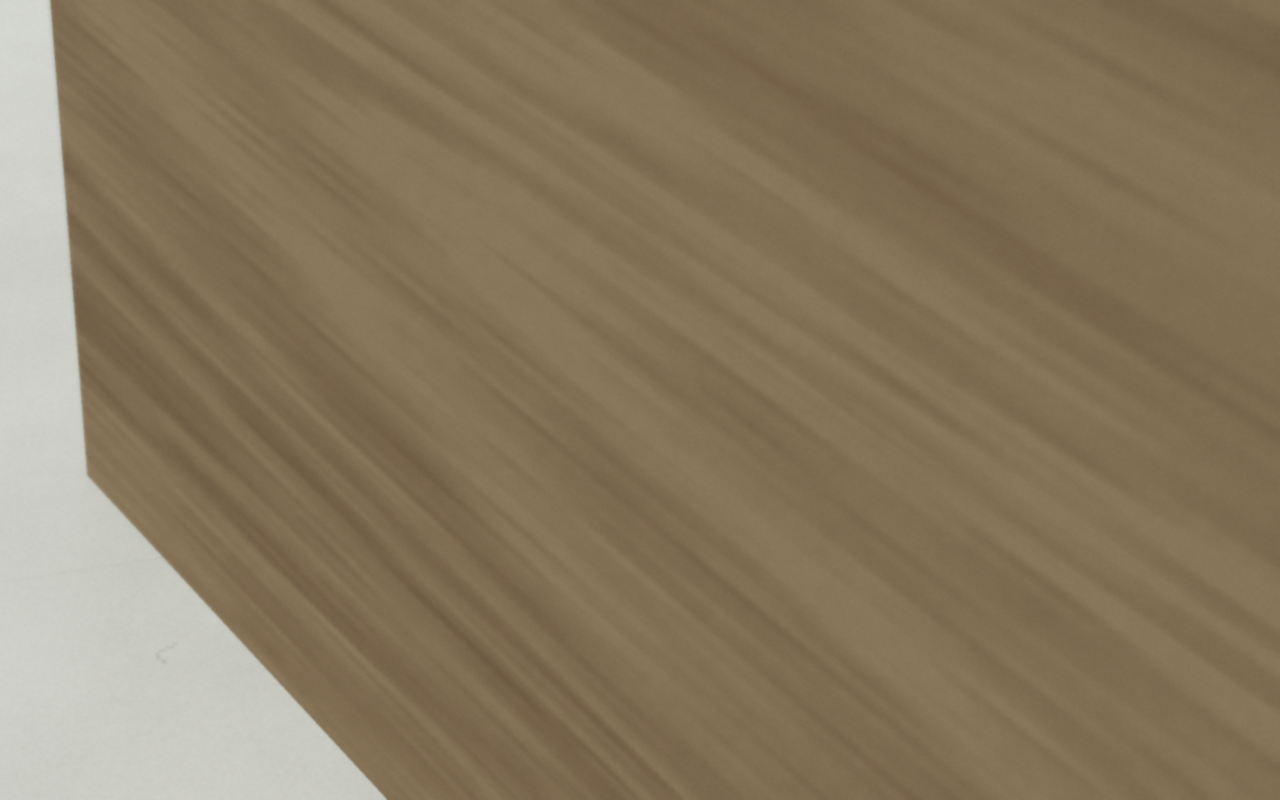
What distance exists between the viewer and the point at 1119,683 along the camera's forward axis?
0.223 metres

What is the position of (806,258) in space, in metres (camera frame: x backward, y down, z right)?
(-0.243, -0.012, 0.014)

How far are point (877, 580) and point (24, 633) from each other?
0.167 meters

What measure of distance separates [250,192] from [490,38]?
0.067 meters

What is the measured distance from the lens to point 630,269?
0.269 meters

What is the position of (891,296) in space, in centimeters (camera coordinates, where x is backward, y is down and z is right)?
(-23.5, -0.9, 2.1)

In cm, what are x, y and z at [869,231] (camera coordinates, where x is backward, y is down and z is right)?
(-23.5, -1.4, 1.9)

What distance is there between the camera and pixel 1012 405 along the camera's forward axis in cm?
22.5

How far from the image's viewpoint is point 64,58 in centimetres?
37.6

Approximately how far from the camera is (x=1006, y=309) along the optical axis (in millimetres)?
222

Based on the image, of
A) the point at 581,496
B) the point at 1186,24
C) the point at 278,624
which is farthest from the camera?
the point at 278,624

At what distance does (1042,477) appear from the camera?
0.735ft

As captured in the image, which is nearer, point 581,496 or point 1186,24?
point 1186,24

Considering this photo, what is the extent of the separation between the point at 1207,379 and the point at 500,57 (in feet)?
0.318

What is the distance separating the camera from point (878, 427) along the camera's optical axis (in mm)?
241

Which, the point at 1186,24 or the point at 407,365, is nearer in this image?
the point at 1186,24

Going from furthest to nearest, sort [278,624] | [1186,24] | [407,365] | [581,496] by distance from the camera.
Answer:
[278,624] → [407,365] → [581,496] → [1186,24]

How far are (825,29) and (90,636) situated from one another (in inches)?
7.16

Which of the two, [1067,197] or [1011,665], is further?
[1011,665]

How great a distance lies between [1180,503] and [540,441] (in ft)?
0.315

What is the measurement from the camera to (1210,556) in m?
0.210

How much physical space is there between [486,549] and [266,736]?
0.216 ft

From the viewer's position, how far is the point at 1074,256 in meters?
0.214
